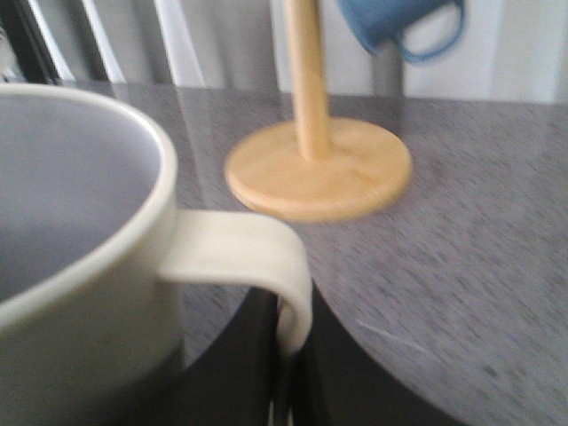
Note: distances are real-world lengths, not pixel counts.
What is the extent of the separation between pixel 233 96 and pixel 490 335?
0.357 meters

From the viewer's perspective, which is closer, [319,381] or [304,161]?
[319,381]

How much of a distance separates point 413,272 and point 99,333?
184 mm

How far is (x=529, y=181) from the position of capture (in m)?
0.282

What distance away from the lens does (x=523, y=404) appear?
0.533 ft

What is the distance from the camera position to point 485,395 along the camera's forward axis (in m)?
0.167

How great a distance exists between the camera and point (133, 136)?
3.66 inches

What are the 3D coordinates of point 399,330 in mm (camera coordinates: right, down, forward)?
(53, 57, 195)

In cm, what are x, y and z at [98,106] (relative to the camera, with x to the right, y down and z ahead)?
(-3.9, -2.1, 9.5)

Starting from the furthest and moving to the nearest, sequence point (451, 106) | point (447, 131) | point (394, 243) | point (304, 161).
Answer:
1. point (451, 106)
2. point (447, 131)
3. point (304, 161)
4. point (394, 243)

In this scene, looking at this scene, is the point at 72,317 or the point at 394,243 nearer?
the point at 72,317

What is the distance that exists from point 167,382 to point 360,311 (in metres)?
0.125

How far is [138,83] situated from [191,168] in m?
0.255

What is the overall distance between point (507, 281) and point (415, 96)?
0.249m

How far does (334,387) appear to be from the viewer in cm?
6.6

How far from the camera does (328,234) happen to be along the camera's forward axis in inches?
10.10

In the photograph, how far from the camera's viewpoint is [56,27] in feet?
1.760

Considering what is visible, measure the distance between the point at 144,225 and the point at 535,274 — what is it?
20.9 cm

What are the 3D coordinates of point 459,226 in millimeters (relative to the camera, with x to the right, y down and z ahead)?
(102, 14, 251)

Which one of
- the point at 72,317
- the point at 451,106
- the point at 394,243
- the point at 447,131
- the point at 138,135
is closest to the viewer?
the point at 72,317

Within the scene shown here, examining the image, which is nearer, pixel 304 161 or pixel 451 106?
pixel 304 161

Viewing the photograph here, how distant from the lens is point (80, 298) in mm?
60

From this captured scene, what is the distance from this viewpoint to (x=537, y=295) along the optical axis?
204 mm
